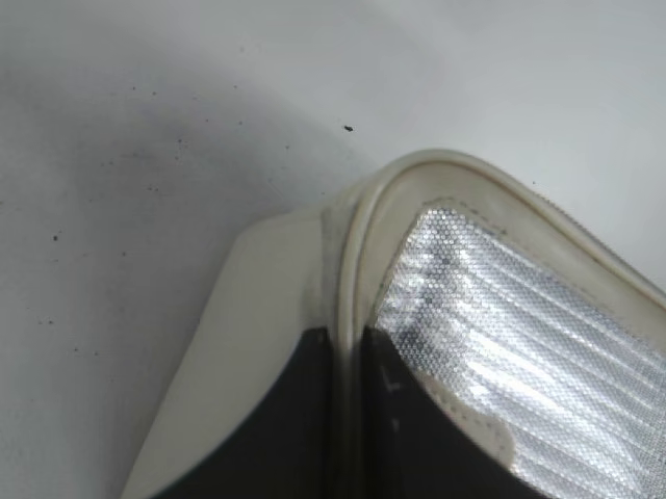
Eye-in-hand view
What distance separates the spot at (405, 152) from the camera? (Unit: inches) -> 11.1
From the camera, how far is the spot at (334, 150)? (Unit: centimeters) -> 26.8
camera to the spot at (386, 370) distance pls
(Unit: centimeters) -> 9.6
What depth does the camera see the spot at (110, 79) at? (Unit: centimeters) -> 23.5
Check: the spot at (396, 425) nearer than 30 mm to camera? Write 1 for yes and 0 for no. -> 0
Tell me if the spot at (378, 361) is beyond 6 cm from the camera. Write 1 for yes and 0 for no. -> 1
